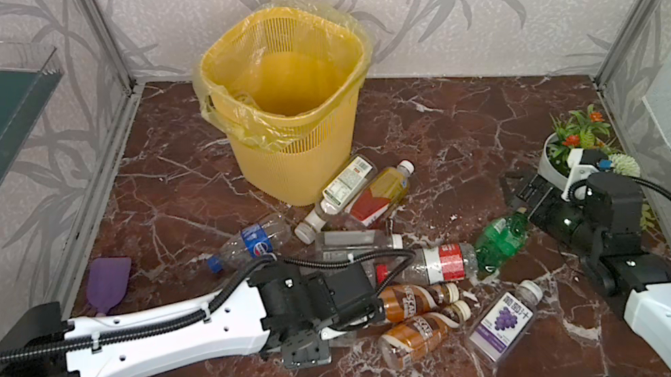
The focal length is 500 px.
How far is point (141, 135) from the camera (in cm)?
113.1
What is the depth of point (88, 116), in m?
1.116
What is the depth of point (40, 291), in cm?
93.1
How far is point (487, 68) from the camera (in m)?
1.253
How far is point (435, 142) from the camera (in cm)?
111.9
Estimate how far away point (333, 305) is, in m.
0.577
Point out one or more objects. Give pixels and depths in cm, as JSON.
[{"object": "purple sponge block", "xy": [106, 276], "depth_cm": 91.2}]
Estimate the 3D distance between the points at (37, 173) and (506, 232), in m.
0.883
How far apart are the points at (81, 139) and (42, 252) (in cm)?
24.8
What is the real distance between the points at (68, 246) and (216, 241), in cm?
31.3
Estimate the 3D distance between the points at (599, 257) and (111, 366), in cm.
56.6
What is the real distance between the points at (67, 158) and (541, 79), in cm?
109.6
